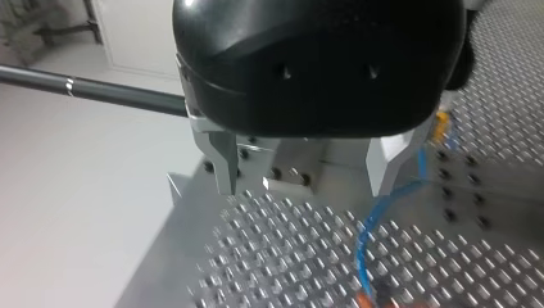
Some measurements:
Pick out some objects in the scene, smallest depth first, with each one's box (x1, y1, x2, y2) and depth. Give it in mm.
- metal block: [263, 140, 326, 196], 408 mm
- black rod: [0, 65, 187, 117], 560 mm

